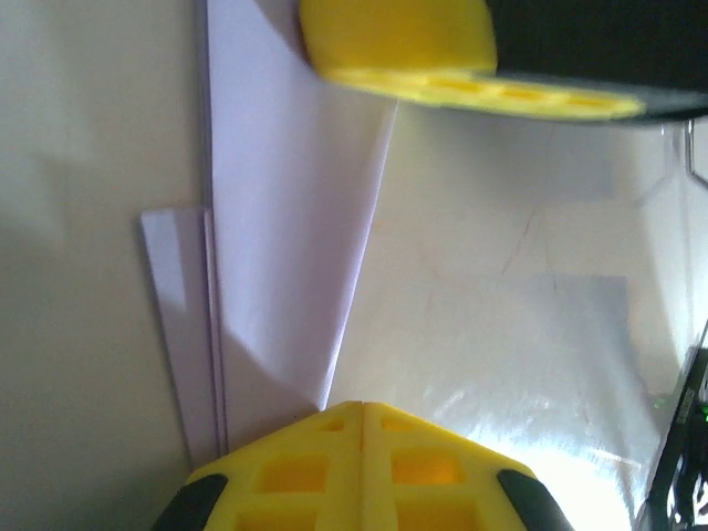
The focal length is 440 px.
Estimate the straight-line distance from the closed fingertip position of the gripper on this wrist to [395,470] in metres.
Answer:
0.02

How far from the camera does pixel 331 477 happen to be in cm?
6.3

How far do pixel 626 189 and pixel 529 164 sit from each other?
11.9cm

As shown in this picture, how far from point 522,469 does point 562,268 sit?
0.440 ft

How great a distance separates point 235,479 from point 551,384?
0.491ft

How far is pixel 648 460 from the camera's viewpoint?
289mm

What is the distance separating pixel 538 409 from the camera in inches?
6.58

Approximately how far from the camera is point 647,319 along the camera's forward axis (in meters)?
0.28

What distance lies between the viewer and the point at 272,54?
0.08 metres

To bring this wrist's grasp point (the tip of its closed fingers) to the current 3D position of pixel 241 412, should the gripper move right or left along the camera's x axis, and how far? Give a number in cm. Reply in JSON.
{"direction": "left", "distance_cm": 2.2}

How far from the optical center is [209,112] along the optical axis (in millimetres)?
74

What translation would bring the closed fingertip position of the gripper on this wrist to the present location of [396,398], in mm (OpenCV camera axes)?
(9, -1, 16)

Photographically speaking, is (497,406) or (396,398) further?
(497,406)

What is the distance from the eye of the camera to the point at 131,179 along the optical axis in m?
0.07

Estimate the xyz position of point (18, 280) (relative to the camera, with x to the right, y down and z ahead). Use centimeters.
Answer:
(-4.4, 0.2, 5.7)

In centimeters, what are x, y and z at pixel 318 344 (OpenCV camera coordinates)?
(-0.8, 1.7, 9.2)

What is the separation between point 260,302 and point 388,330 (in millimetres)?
37

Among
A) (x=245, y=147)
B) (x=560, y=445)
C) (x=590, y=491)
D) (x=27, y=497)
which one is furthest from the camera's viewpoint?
(x=590, y=491)

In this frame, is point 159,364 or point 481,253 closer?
point 159,364

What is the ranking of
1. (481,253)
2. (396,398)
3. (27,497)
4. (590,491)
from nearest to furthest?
(27,497)
(396,398)
(481,253)
(590,491)

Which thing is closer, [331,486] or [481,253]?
[331,486]

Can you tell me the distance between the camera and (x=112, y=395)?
65 millimetres

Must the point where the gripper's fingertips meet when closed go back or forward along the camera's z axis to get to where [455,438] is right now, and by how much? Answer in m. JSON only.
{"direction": "back", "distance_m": 0.020}

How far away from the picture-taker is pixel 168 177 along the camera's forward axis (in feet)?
0.23

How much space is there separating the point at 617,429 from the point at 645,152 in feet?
0.54

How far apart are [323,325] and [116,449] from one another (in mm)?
43

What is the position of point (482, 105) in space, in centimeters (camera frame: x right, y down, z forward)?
(2.8, -3.5, 9.5)
